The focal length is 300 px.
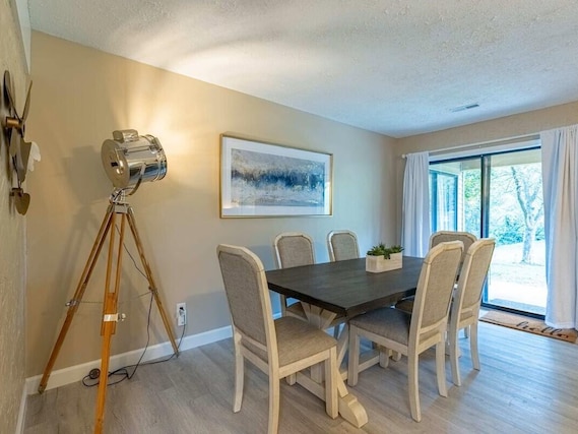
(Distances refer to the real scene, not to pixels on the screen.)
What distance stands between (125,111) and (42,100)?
1.59 feet

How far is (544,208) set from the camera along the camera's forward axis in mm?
3280

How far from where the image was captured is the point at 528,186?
358 cm

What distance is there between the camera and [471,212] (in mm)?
3995

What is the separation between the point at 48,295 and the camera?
6.17 feet

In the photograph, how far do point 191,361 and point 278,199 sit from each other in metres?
1.66

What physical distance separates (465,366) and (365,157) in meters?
2.64

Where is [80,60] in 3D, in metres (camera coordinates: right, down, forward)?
(-1.41, -1.06, 1.98)

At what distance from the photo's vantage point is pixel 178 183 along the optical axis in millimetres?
2429

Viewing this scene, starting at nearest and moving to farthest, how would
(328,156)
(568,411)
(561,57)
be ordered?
(568,411) → (561,57) → (328,156)

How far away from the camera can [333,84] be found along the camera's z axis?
268 centimetres

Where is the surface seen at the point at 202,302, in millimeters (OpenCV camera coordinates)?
(-755, 742, 2597)

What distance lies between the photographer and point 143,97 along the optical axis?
224 centimetres

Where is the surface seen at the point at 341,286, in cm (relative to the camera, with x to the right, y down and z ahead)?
(32, 42, 185)

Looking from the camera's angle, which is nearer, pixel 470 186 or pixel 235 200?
pixel 235 200

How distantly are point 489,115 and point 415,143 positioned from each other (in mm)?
987

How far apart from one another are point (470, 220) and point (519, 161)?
854 millimetres

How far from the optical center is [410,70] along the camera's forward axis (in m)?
2.43

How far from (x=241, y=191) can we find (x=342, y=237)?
1123mm

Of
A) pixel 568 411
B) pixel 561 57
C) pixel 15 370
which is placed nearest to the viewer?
pixel 15 370

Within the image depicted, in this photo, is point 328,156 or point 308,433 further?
point 328,156

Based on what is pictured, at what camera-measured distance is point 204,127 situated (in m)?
2.58

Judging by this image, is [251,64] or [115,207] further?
[251,64]
